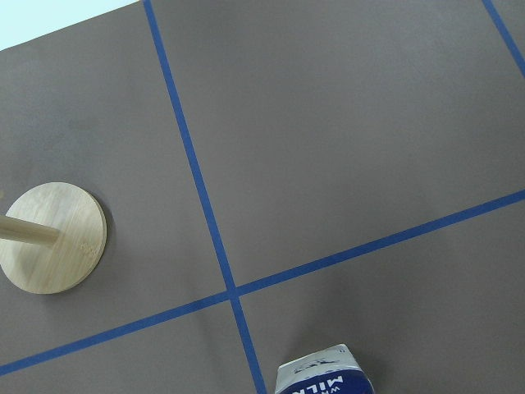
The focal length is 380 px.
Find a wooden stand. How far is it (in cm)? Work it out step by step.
Position in the image: (53, 227)
Edge pixels: (53, 183), (53, 292)
Span in pixels = 292 − 183 = 109 px
True span ≈ 12.6 cm
Depth = focal length × true span / span in pixels = 380 × 12.6 / 109 = 43.9 cm
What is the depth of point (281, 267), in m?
0.416
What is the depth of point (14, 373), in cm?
41.7
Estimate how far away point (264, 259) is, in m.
0.420
